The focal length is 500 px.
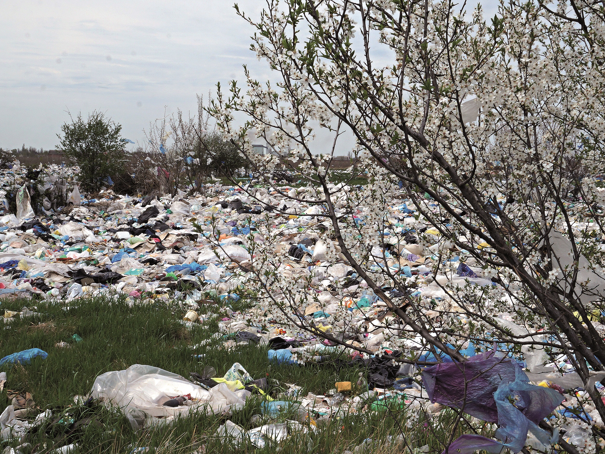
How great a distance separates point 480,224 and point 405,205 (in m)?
7.86

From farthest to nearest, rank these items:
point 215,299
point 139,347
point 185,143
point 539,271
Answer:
1. point 185,143
2. point 215,299
3. point 139,347
4. point 539,271

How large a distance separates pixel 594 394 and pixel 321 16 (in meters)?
1.51

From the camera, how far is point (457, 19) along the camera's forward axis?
1.66 metres

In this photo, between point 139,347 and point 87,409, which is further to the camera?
point 139,347

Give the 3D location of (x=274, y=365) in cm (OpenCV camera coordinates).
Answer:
(-20, 102, 364)

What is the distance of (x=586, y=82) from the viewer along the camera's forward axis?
6.59ft

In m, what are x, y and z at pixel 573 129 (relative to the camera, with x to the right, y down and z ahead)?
(0.98, -0.35, 1.76)

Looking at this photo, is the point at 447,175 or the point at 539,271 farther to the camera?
the point at 447,175

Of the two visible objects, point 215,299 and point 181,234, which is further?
point 181,234

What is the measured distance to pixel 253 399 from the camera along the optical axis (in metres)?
2.86

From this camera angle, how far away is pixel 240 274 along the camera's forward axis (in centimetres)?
293

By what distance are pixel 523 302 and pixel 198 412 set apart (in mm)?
1743

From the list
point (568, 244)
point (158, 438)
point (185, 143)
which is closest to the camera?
point (568, 244)

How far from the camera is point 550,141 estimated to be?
1.97 meters

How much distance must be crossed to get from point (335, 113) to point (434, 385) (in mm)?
970

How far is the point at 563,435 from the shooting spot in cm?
224

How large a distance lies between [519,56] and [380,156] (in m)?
0.65

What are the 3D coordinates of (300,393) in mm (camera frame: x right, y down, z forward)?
(-9, 1063, 3149)

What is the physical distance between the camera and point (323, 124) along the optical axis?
7.25 ft

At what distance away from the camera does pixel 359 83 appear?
164 centimetres

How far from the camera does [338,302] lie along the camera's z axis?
5328 millimetres

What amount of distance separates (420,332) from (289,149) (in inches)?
41.1
